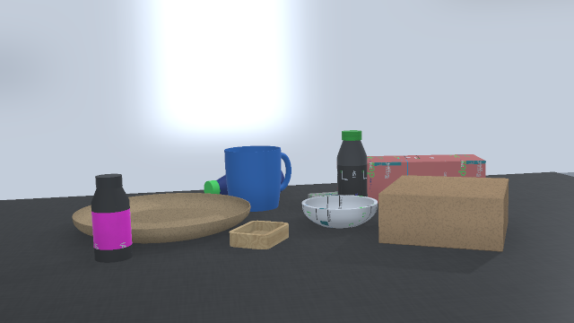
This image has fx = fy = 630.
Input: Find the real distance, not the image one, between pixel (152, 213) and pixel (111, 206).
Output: 10 inches
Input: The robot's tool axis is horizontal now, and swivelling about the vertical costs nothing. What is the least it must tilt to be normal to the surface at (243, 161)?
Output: 0°
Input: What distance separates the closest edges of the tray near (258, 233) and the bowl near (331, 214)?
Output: 2 inches
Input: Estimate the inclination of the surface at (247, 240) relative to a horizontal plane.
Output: 90°
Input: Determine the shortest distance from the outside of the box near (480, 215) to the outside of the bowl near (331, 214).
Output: 1 inch
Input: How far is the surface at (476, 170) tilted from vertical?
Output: 0°
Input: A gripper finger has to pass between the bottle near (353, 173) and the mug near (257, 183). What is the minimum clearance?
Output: 4 inches
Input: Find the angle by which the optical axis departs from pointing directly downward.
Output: 83°
